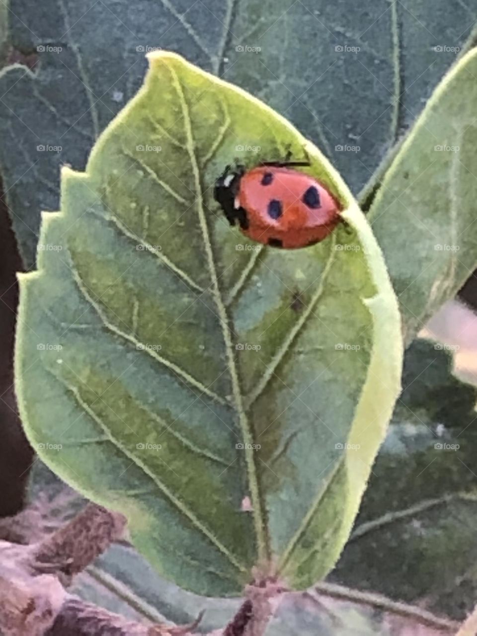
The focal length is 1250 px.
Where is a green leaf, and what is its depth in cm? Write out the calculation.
Pixel: (202, 350)
Opposite edges: (153, 56), (264, 572)
Apparent size = sqrt((264 - 153)^2 + (572 - 56)^2) = 528 px
Physical size: about 2.8 cm
Distance = focal length * physical size / apparent size = 1250 * 2.8 / 528 = 6.6 cm
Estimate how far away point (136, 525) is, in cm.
7.1
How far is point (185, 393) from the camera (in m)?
0.07
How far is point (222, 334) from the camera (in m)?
0.07
